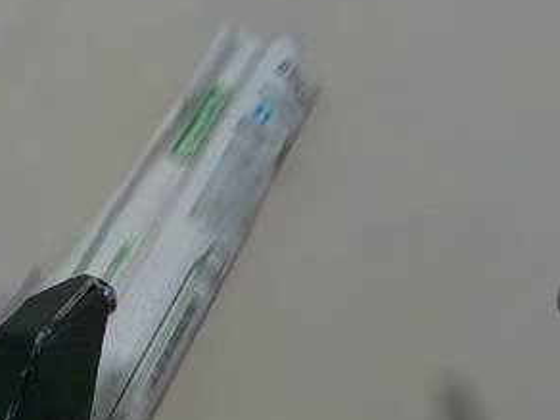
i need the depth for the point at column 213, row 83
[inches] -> Approximately 10.0 inches
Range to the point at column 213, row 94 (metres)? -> Approximately 0.249 metres
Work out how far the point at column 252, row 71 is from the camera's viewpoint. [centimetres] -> Approximately 25.2 centimetres
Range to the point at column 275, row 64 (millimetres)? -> Approximately 253 millimetres
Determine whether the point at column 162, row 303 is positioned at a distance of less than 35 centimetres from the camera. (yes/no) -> Yes
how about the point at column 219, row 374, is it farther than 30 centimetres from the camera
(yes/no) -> No
